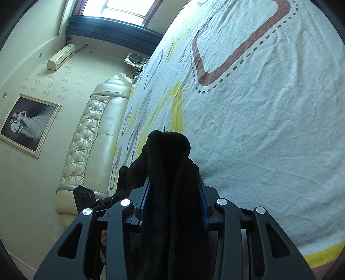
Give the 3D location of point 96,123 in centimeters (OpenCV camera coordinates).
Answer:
(-90.5, -23.0, 134.4)

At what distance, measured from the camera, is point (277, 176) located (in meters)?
0.064

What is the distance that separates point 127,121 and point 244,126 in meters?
1.032

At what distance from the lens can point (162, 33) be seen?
217.9cm

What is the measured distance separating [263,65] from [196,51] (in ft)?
0.593

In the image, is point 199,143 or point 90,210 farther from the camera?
point 199,143

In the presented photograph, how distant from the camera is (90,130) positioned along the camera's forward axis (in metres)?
1.288

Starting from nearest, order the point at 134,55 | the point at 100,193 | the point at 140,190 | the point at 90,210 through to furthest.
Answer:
the point at 90,210, the point at 140,190, the point at 100,193, the point at 134,55

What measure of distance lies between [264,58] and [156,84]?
0.425 meters

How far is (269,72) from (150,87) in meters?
0.530

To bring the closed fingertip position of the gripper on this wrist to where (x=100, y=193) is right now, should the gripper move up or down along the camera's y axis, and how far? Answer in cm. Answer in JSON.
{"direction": "down", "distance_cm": 41.8}

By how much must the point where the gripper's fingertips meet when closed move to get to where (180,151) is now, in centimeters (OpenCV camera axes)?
(0.4, -3.0, -1.7)

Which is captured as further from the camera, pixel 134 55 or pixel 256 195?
pixel 134 55

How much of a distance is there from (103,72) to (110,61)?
18.10 inches

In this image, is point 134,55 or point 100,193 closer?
point 100,193

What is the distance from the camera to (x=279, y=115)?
0.071 meters

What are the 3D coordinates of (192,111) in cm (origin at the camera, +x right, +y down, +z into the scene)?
(2.6, -4.4, 18.1)

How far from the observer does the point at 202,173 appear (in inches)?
5.21

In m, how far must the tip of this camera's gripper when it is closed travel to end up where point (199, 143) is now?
0.051

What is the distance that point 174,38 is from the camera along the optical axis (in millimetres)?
488

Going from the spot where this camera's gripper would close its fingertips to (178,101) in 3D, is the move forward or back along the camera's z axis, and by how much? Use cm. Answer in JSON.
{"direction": "forward", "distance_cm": 10.5}

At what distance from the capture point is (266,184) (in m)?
0.070

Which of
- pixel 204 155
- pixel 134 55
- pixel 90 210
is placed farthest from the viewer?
pixel 134 55

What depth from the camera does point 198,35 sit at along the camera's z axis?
0.764 ft

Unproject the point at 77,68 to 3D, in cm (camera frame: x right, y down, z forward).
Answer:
(-190.8, -146.5, 175.2)

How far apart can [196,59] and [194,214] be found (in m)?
0.244

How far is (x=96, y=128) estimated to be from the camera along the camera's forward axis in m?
1.315
